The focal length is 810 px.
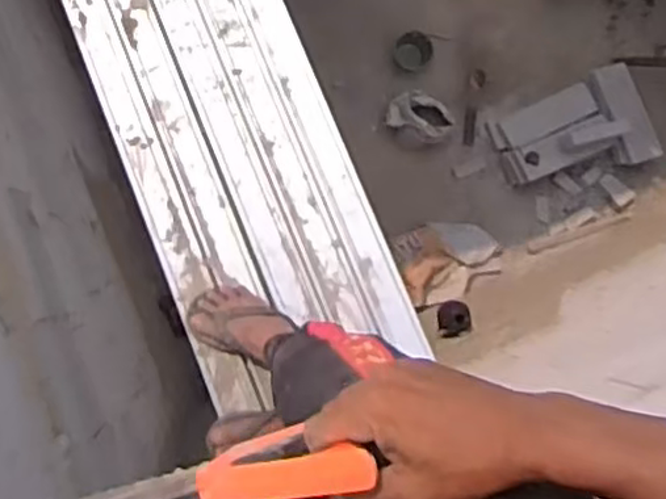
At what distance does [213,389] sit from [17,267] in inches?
21.36

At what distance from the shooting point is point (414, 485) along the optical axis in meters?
0.503

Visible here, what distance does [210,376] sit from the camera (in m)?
1.504

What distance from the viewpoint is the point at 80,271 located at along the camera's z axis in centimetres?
236.1

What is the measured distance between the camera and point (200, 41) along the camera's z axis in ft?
5.058

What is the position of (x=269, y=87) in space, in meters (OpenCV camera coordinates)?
(-0.128, -0.322, 1.556)

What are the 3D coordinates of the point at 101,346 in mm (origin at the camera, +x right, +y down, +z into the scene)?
(-660, 265, 2272)

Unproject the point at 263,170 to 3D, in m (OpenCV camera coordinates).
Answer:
(-0.140, -0.157, 1.545)

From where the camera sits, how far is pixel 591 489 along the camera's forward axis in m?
0.474

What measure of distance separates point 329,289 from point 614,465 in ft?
3.564

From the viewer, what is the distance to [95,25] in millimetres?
1508

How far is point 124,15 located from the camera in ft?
4.975

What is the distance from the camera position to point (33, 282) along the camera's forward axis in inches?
71.04

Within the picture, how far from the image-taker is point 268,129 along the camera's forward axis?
1551 mm

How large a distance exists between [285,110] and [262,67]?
0.099 meters
